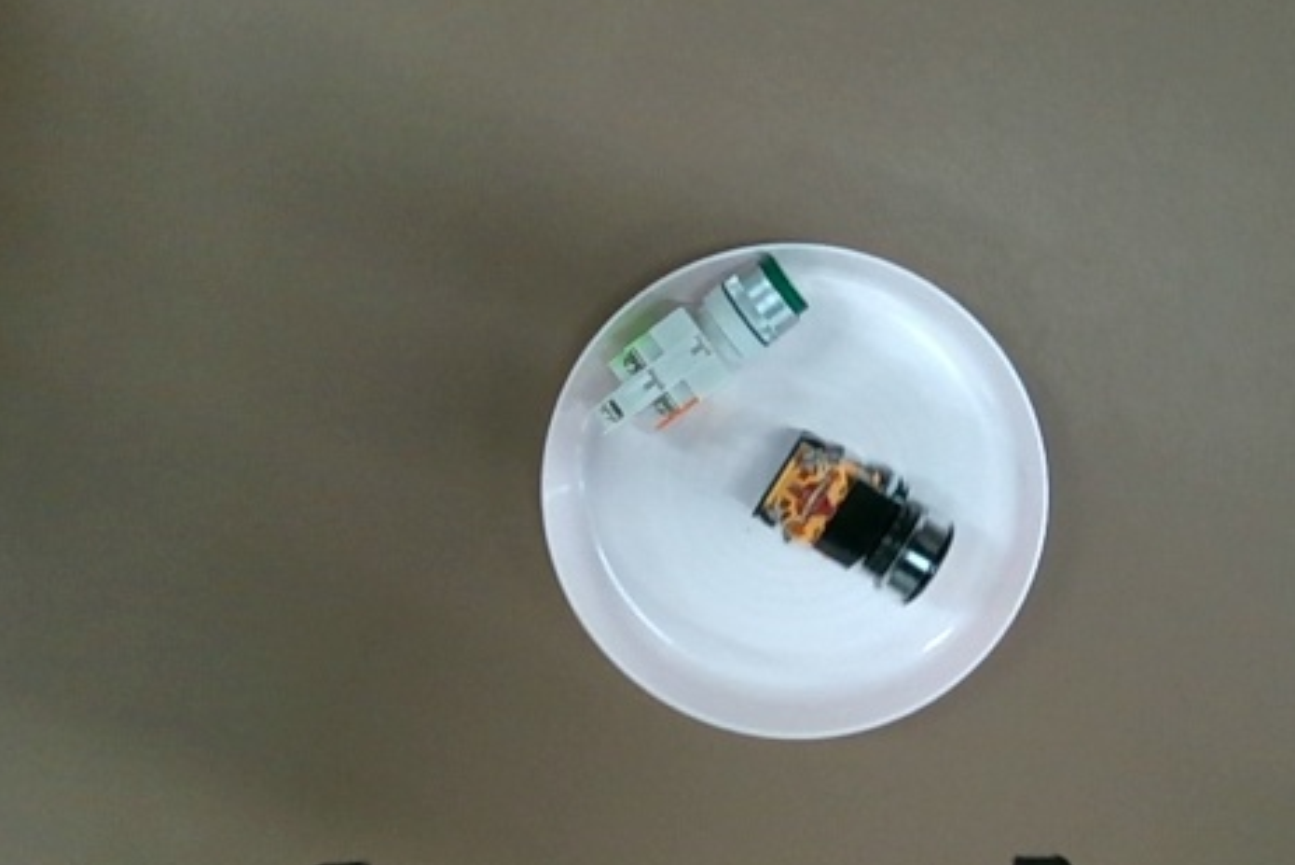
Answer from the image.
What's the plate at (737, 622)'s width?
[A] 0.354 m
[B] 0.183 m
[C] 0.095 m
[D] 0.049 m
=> [B] 0.183 m
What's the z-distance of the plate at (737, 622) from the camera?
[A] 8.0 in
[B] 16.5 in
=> [B] 16.5 in
